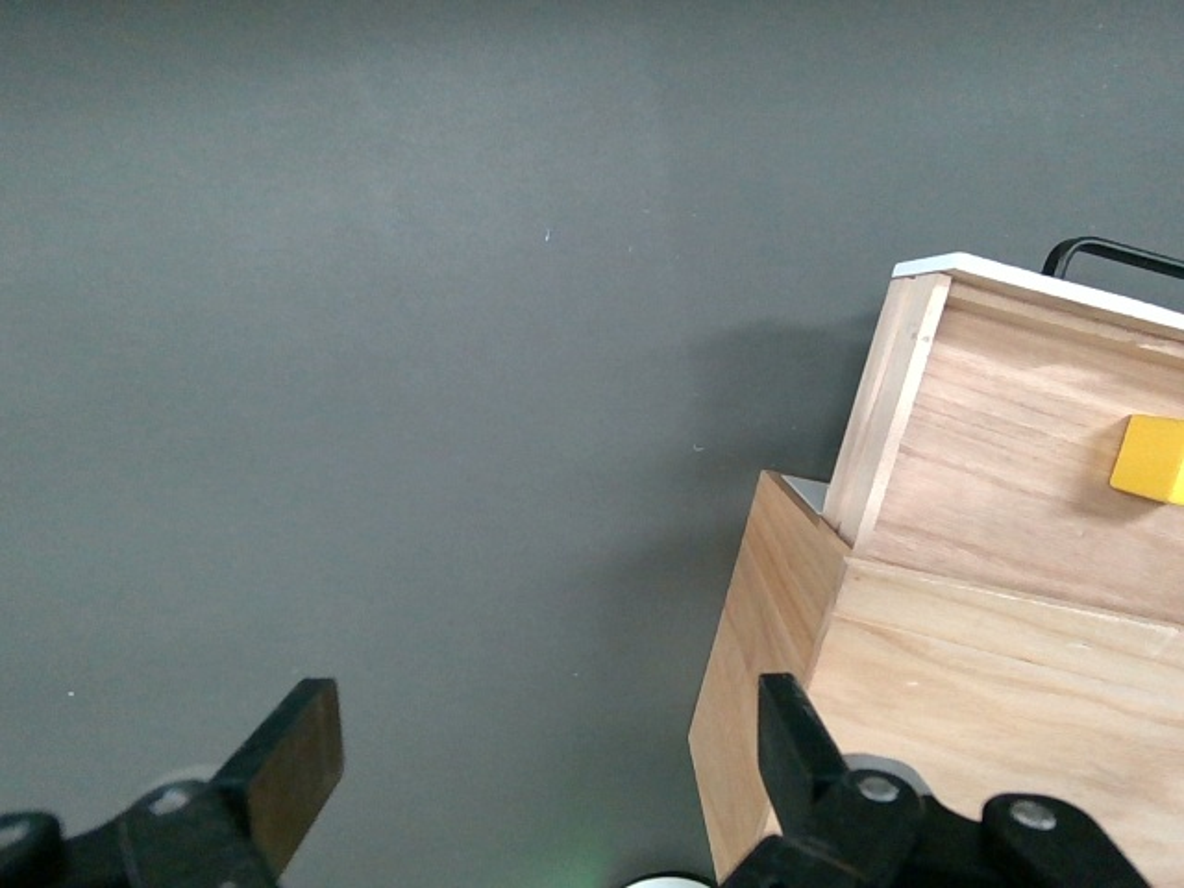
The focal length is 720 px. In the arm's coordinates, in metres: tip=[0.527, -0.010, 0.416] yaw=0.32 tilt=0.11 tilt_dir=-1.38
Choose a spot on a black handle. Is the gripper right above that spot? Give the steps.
Black handle: at (1103, 248)
Going straight down, the gripper lands at: (592, 425)
Offset right in the image ≈ 0.308 m
Offset up in the image ≈ 0.121 m
Image right, in the arm's axes = (cos(yaw), sin(yaw)) = (cos(0.32), sin(0.32)) = (0.949, 0.315)
Image up, in the arm's axes = (-sin(yaw), cos(yaw)) = (-0.315, 0.949)
Move = offset right × image right + offset up × image up = 0.308 × (0.949, 0.315) + 0.121 × (-0.315, 0.949) = (0.254, 0.212) m
New position = tip + move = (0.527, -0.010) + (0.254, 0.212) = (0.781, 0.202) m
Length of the move = √(0.254² + 0.212²) = 0.331 m
Lined up (within 0.02 m)? 0.331 ≥ 0.02, so no
